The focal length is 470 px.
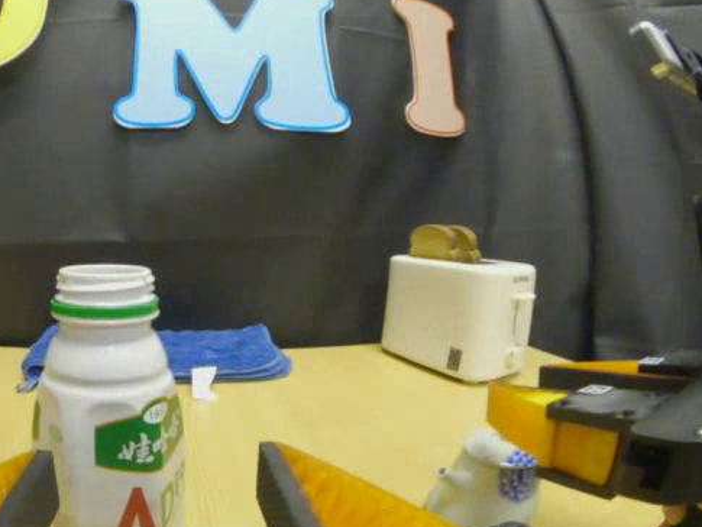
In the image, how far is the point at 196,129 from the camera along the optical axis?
0.658 metres

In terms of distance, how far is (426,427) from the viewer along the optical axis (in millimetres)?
461

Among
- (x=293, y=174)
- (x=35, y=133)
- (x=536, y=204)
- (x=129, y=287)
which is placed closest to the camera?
(x=129, y=287)

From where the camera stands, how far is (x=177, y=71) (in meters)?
0.638

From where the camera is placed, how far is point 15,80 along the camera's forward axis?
524 millimetres

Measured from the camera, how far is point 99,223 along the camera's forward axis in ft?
1.966

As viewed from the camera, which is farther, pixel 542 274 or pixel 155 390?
pixel 542 274

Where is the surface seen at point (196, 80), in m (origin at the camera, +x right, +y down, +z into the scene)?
(-0.222, -0.331, 0.649)

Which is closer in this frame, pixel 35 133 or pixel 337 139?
pixel 35 133

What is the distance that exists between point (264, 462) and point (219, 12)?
0.784 meters

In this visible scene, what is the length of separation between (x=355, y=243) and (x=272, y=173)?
0.628 ft

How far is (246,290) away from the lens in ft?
2.340

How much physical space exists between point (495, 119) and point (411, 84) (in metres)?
0.214

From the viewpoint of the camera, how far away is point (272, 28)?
27.72 inches

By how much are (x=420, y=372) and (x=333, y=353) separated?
0.155m

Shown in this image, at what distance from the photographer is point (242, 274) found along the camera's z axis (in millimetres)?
707

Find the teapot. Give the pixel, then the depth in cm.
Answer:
(484, 477), 25.5 cm

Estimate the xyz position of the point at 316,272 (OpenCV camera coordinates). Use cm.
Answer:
(-5.7, 1.7, 75.9)
